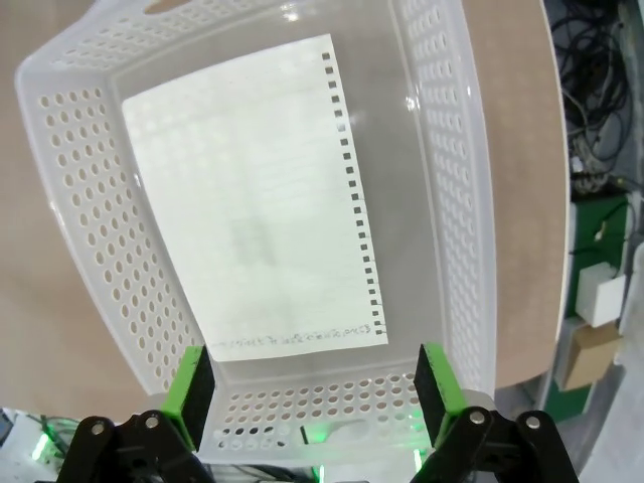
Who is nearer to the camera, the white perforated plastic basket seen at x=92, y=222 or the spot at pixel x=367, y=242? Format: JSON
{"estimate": "white perforated plastic basket seen at x=92, y=222"}
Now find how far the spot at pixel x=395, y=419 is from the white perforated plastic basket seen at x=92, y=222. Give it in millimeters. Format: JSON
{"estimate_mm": 233}
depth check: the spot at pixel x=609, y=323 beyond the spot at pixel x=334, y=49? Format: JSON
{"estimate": true}
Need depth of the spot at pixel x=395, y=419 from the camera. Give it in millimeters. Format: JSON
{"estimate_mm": 233}
